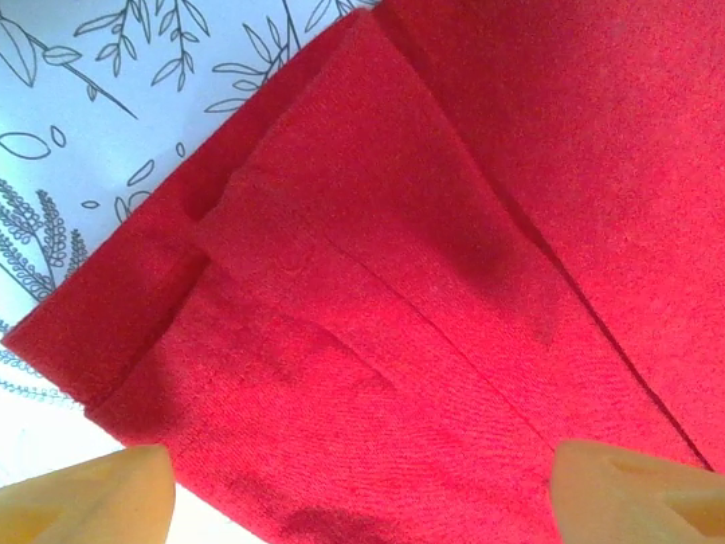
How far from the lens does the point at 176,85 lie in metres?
0.104

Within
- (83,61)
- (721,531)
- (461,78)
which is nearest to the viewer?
(721,531)

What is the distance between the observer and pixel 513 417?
0.144m

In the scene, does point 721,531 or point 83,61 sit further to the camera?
point 83,61

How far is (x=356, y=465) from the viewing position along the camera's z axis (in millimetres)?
132

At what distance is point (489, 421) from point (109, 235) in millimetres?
105

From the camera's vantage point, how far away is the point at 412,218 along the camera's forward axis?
0.124 m

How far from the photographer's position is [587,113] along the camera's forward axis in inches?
5.28

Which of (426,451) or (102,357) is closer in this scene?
(102,357)

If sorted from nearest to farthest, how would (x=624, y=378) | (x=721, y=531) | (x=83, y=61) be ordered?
(x=721, y=531) → (x=83, y=61) → (x=624, y=378)

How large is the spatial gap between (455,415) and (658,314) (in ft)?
0.234

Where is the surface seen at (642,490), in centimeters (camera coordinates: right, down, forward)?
(3.8, 3.0, 7.1)

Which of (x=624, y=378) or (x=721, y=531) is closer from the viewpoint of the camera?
(x=721, y=531)

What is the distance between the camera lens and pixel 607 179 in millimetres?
140

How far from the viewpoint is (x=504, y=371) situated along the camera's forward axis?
140mm

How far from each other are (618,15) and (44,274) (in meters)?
0.145

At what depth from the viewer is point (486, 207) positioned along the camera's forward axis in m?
0.129

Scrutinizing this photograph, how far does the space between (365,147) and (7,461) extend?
10.4 centimetres

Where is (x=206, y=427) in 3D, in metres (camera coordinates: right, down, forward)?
(-0.035, 0.035, 0.117)

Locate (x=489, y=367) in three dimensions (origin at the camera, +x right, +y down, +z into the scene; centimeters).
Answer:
(3.3, 2.5, 13.8)

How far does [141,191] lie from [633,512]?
101mm

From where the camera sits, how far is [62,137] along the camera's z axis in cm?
10.0

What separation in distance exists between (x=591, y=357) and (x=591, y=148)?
58mm
